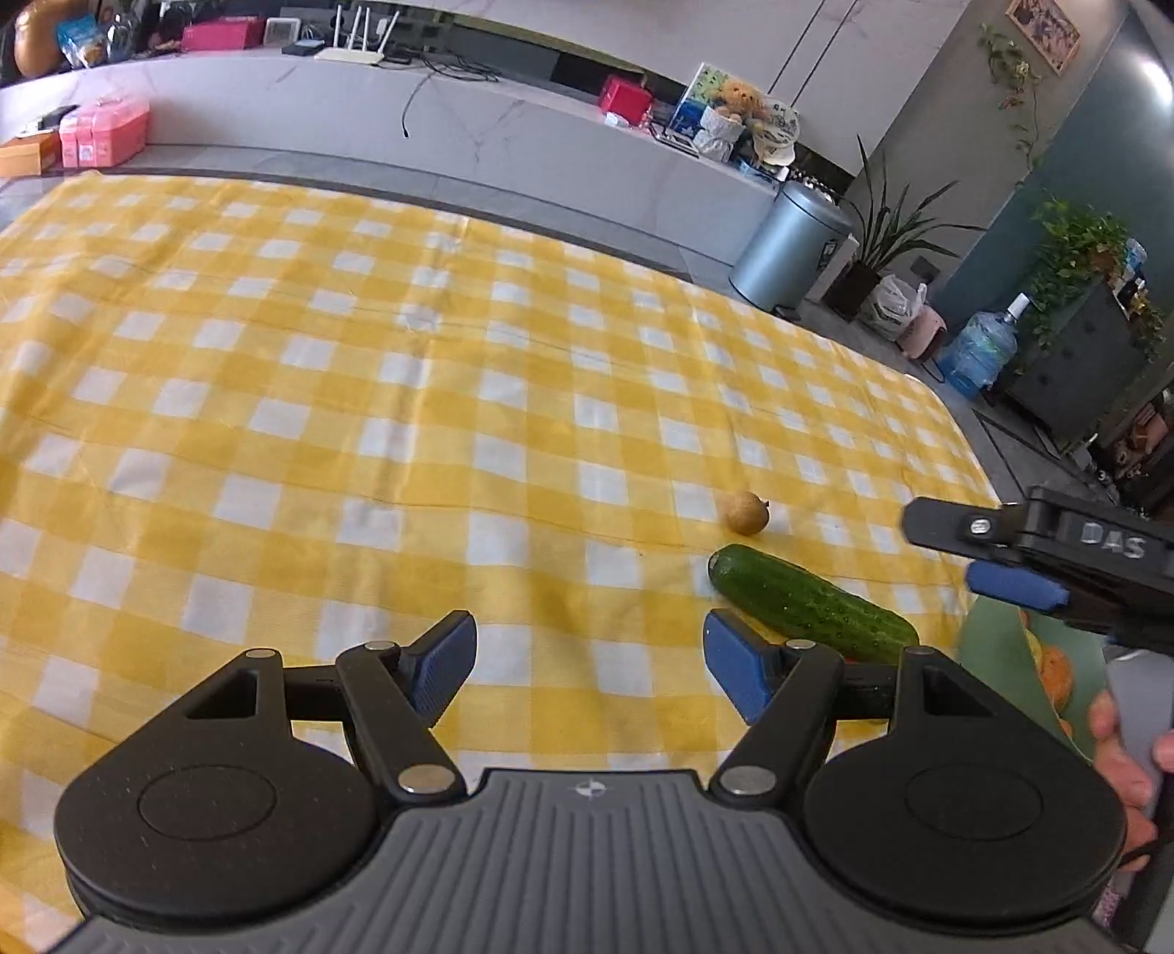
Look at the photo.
(1) How wide must the gripper open to fit around the small brown round fruit? Measure in millimetres. Leave out the unit.
Solution: 32
(2) Which has the larger distance to the camera, the small brown round fruit or the green cucumber?
Solution: small brown round fruit
(3) Camera distance of the bowl? Measure in millimetres. Leave out the unit.
Solution: 297
(4) If you stretched a string from the green cucumber at (811,606) straight to the bowl at (991,646), how long would it be? Measure in millimetres. Leave out the unit.
Solution: 169
